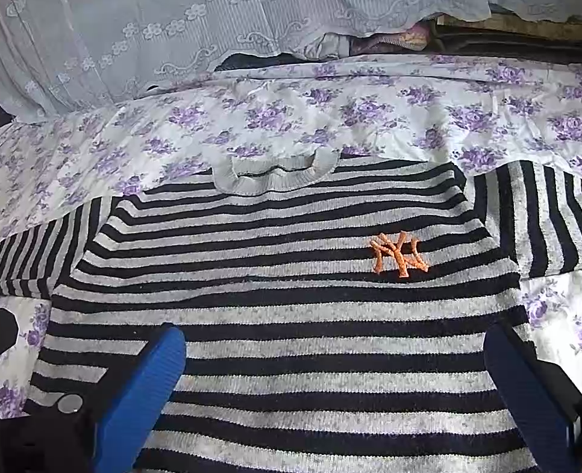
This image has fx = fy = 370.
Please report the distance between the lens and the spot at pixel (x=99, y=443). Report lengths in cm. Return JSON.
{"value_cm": 6.4}
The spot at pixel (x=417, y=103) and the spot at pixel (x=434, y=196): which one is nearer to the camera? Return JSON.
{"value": "spot at pixel (x=434, y=196)"}
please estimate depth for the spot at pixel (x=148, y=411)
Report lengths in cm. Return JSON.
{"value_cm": 8.7}
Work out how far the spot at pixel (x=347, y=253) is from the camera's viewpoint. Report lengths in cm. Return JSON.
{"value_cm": 31.0}
